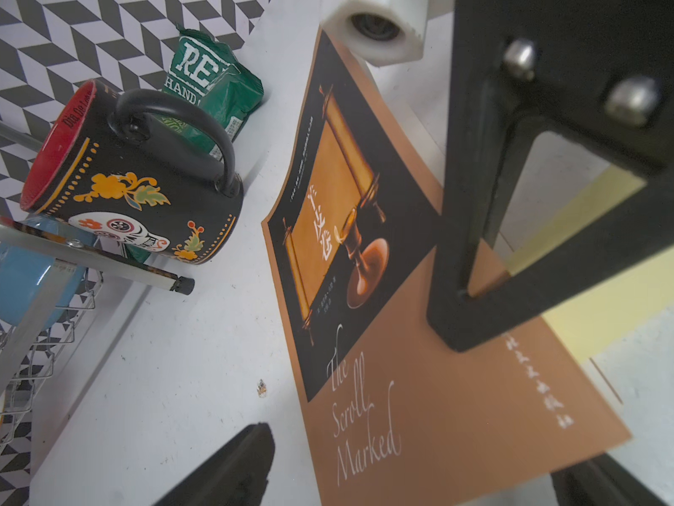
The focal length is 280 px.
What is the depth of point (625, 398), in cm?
11.2
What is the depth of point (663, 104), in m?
0.043
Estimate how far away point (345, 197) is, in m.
0.144
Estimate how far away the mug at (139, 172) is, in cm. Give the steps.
Real size ≈ 12.4 cm
Edges: (118, 240), (164, 93)
Apparent size = √((164 − 118)² + (240 − 93)²) = 154 px
Depth = focal length × real size / apparent size = 280 × 12.4 / 154 = 22.5 cm
